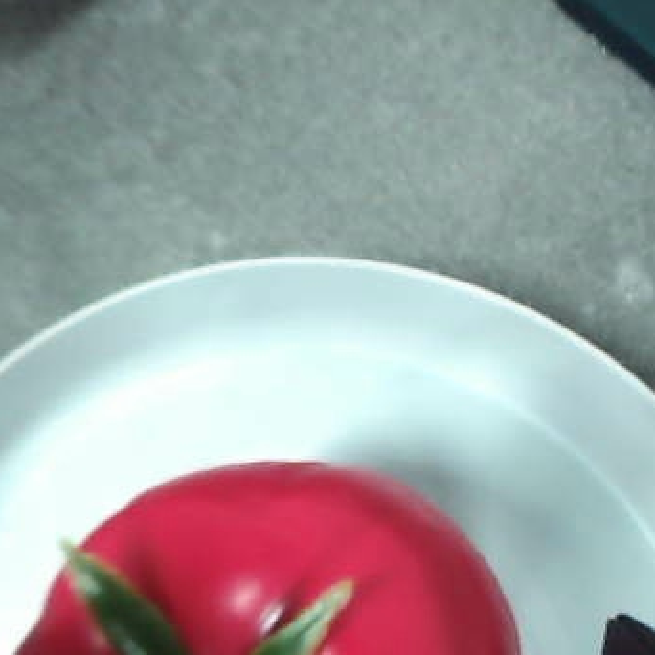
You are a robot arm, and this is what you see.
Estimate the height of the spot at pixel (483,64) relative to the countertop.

approx. 0.0 centimeters

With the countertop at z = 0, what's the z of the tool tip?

approx. 5.3 centimeters

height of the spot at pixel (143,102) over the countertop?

approx. 0.0 centimeters

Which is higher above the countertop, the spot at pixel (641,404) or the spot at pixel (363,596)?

the spot at pixel (363,596)

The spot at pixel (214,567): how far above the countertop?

approx. 6.5 centimeters

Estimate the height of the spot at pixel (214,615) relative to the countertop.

approx. 6.7 centimeters

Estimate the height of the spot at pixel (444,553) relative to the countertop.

approx. 5.6 centimeters

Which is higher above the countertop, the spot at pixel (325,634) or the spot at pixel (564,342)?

the spot at pixel (325,634)

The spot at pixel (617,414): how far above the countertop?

approx. 1.5 centimeters

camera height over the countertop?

approx. 17.8 centimeters

